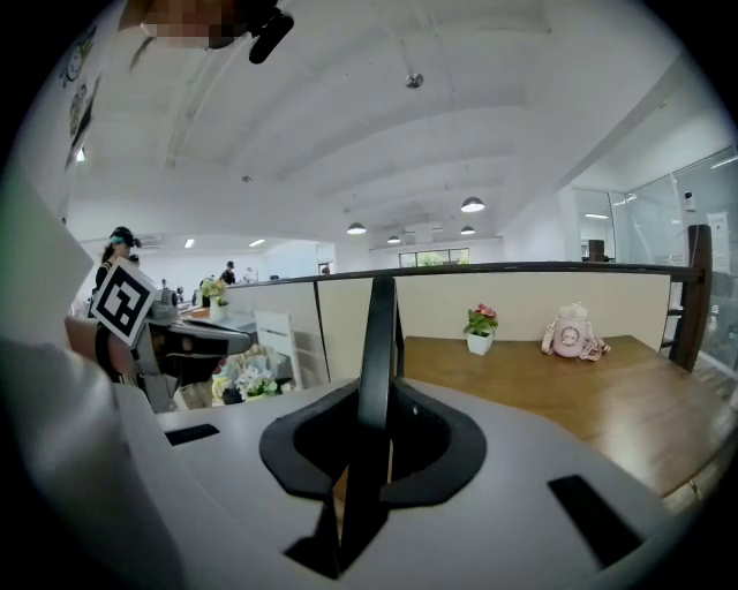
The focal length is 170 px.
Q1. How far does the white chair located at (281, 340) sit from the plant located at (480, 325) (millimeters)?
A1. 930

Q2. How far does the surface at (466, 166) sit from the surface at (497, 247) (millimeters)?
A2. 2539

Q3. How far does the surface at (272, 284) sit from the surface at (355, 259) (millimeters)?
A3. 5002

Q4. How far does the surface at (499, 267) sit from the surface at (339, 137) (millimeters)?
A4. 3741

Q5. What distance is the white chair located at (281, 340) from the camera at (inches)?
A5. 34.0

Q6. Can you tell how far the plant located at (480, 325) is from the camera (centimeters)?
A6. 49.0

